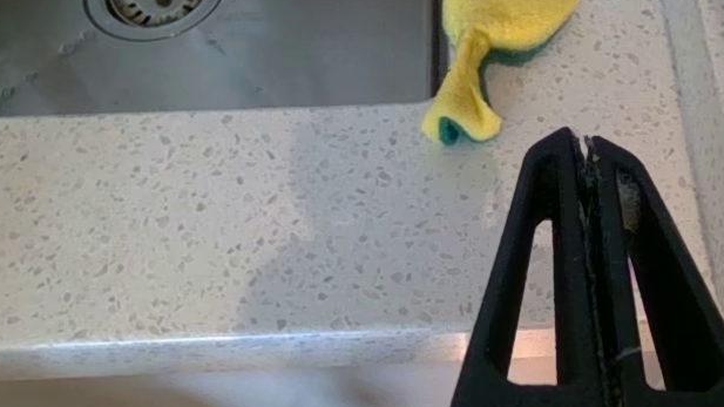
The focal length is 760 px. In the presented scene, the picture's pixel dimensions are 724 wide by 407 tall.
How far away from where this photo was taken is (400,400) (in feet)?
1.080

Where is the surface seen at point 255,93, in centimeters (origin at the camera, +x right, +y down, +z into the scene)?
(-7.8, -8.4, 59.9)

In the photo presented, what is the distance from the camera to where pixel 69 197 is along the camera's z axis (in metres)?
0.289

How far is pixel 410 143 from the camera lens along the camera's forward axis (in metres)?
0.286

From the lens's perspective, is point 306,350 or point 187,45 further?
point 187,45

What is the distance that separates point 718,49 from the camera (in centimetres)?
23.8

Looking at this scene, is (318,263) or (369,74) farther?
(369,74)

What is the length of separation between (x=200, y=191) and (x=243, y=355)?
2.37 inches

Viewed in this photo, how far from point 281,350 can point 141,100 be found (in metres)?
0.397

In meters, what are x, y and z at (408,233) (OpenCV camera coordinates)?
(0.017, 0.011, 0.269)

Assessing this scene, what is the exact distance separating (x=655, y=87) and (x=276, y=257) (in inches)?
6.19

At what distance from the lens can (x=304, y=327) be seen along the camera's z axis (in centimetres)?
25.9

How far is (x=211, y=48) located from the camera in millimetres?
626

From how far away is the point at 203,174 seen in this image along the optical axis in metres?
0.287

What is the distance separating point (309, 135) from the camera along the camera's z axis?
0.956 ft

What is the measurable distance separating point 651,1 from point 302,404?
0.228m

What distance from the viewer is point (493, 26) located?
0.286m

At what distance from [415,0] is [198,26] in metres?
0.174

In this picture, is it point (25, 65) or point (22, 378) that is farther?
point (25, 65)

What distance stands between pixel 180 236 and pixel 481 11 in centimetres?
13.9

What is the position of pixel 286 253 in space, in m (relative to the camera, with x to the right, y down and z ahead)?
(-0.025, 0.017, 0.271)
